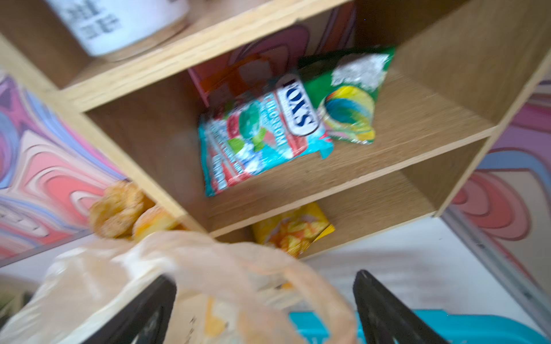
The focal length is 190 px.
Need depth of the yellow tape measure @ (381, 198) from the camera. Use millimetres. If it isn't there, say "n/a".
n/a
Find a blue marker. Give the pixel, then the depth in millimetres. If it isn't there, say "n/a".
n/a
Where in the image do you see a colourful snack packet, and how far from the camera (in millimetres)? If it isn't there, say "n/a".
(262, 134), 217 millimeters
